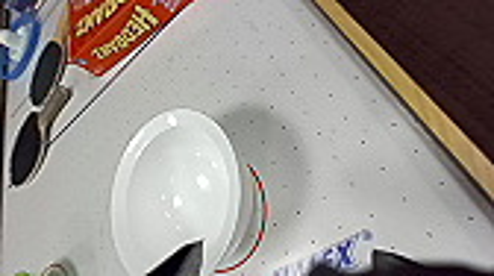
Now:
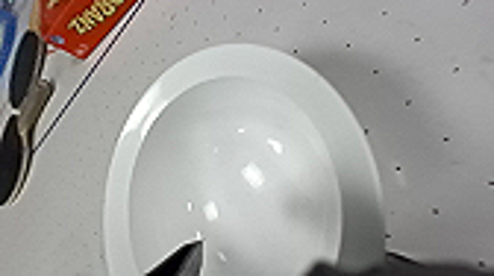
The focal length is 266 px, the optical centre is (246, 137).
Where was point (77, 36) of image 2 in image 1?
[96, 60]
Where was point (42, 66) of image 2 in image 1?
[63, 73]
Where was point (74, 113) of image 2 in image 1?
[88, 118]
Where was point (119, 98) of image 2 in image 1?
[124, 113]
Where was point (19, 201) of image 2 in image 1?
[33, 184]
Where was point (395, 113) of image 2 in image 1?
[289, 153]
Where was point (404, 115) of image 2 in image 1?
[293, 156]
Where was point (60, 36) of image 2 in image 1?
[83, 59]
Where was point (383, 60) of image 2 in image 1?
[288, 120]
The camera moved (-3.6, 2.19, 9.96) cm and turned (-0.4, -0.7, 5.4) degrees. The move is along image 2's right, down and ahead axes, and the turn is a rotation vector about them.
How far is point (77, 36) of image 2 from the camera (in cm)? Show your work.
Same point in image 1: (96, 60)
Lens distortion: small
Corrected for the turn = (96, 60) rotated by (0.4, 0.7, -5.4) degrees = (93, 73)
Disparity in y = 73 − 36 = 37 px
Pixels from centre = 73 − 137 = -64 px
Depth = (focal length × move down − pixels from centre × move ahead) / disparity = (266 × 2.19 − (-64) × 9.96) / 37 = (582.54 − (-637.44)) / 37 = 1219.98 / 37 = 33.0 cm
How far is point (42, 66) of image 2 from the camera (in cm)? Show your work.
Same point in image 1: (63, 73)
Lens distortion: small
Corrected for the turn = (63, 73) rotated by (0.4, 0.7, -5.4) degrees = (62, 89)
Disparity in y = 89 − 66 = 23 px
Pixels from centre = 89 − 137 = -48 px
Depth = (focal length × move down − pixels from centre × move ahead) / disparity = (266 × 2.19 − (-48) × 9.96) / 23 = (582.54 − (-478.08)) / 23 = 1060.62 / 23 = 46.1 cm
